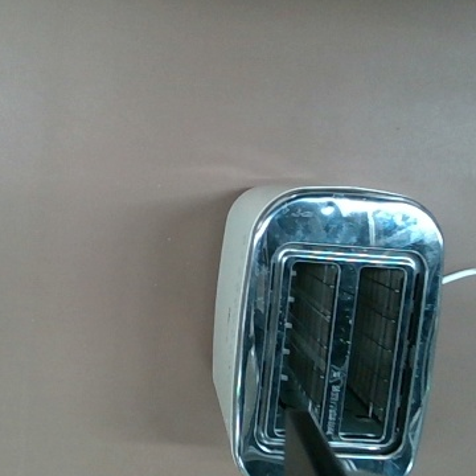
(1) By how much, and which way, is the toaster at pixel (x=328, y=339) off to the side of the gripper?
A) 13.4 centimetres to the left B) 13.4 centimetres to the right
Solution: B) 13.4 centimetres to the right
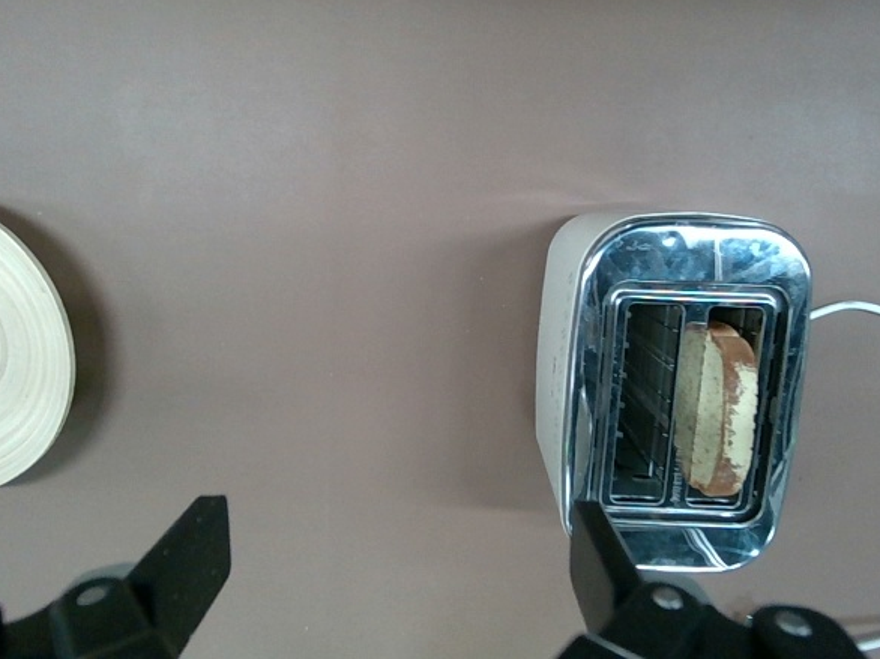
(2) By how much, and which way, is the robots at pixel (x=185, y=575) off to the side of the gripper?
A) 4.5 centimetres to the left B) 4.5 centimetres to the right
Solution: A) 4.5 centimetres to the left
